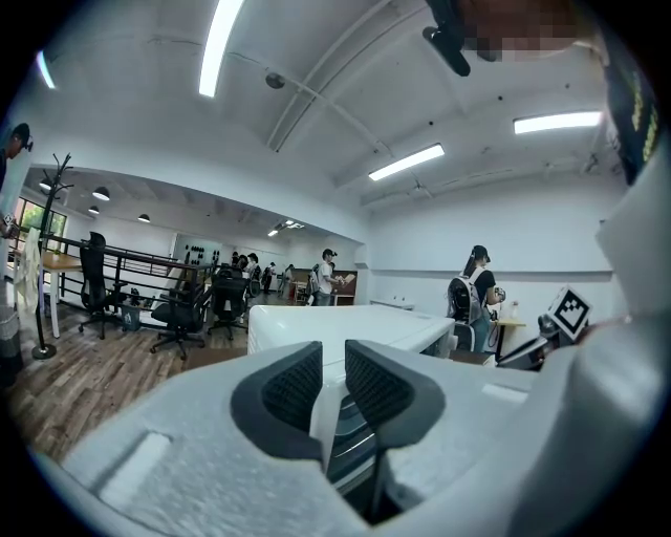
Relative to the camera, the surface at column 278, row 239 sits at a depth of 515 centimetres.
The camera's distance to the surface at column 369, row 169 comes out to 280 centimetres.
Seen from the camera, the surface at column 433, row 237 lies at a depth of 297 centimetres.
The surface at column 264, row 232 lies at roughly 488 centimetres from the camera.
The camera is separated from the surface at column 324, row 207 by 339 centimetres.
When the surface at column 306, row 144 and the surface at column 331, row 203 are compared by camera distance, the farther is the surface at column 331, row 203.
